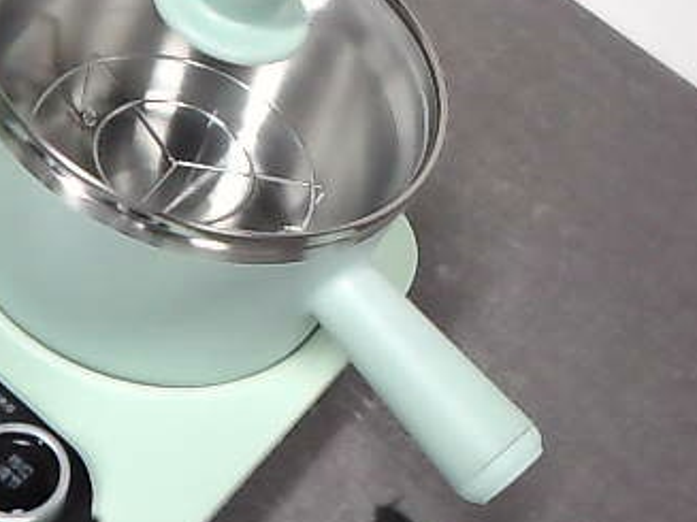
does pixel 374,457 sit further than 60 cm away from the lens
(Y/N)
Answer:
N
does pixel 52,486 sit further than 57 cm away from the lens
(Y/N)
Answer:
N
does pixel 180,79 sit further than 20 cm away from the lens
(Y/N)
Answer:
Y
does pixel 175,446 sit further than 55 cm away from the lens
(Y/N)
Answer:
N
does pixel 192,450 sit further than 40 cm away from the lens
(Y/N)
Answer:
N
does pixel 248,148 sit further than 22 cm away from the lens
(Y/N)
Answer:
Y
